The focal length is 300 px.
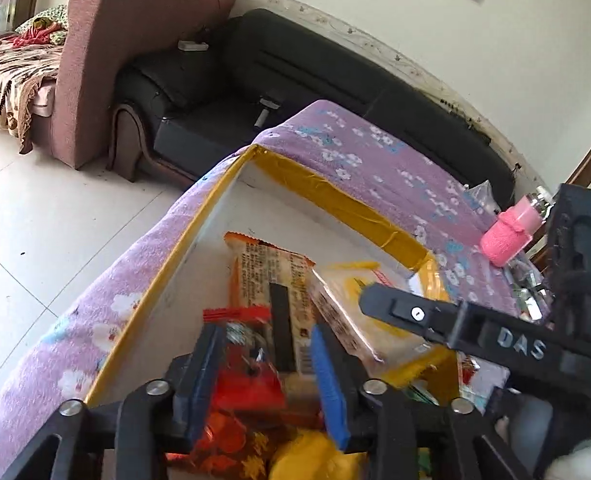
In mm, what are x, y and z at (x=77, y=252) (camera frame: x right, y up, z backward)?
(-790, -38, -880)

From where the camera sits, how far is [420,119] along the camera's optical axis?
4.482 feet

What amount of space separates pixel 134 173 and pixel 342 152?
1090 millimetres

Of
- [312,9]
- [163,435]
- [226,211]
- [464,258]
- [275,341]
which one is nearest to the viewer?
[163,435]

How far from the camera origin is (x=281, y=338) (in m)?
0.169

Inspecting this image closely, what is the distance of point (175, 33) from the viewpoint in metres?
1.053

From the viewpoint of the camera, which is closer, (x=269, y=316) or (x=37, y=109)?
(x=269, y=316)

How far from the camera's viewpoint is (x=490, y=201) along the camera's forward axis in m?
1.187

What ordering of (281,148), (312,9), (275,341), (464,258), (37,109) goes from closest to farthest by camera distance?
(275,341) → (281,148) → (464,258) → (37,109) → (312,9)

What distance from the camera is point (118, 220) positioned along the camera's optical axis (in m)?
1.051

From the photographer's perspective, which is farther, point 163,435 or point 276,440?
point 276,440

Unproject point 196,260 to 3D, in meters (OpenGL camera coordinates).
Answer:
(-0.064, -0.013, -0.188)

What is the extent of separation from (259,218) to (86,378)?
18.0 centimetres

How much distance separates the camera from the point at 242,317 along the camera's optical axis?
0.535 feet

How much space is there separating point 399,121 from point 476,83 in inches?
24.53

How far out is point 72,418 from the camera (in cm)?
5.1

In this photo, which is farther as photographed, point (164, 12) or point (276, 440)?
point (164, 12)

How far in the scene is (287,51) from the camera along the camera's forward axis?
1287mm

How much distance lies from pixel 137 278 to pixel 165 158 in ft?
3.573

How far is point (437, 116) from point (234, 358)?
5.286ft

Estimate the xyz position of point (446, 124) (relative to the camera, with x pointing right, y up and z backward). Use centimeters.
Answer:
(81.2, 61.5, -136.1)

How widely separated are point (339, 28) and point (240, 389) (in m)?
1.769

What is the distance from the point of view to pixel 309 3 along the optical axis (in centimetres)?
129.3
